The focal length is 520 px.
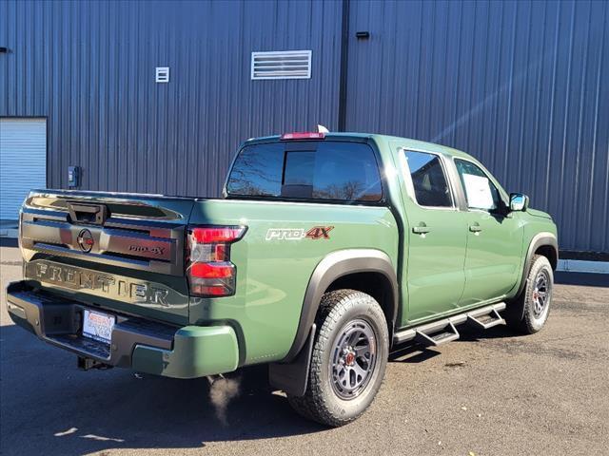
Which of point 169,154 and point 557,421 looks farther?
point 169,154

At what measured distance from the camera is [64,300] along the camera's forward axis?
3.42 meters

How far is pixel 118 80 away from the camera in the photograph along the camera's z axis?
609 inches

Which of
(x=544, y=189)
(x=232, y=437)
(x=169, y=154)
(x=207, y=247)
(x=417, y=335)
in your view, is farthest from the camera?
(x=169, y=154)

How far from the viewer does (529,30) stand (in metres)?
12.2

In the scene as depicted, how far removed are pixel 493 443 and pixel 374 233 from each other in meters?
1.51

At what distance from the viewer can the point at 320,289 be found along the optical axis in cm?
313

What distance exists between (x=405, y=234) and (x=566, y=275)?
7.56 m

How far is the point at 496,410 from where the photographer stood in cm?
372

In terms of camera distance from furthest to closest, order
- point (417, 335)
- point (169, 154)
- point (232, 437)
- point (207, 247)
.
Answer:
point (169, 154), point (417, 335), point (232, 437), point (207, 247)

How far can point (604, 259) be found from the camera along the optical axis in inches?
433

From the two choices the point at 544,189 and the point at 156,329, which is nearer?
the point at 156,329

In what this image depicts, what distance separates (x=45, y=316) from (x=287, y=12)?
40.3 ft

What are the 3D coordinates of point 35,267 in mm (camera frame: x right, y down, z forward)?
(-1874, 275, 3635)

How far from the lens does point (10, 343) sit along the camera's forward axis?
5.16 meters

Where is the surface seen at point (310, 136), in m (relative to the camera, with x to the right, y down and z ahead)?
(0.05, -0.74, 4.23)

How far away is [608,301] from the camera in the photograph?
24.7 ft

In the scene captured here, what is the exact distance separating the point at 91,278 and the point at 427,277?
94.7 inches

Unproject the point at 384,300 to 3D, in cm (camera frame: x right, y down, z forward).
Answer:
(58, 53, 378)

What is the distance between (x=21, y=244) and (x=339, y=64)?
11016 millimetres

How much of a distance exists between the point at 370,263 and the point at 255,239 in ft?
3.26

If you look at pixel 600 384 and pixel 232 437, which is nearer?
pixel 232 437

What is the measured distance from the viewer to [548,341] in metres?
5.50
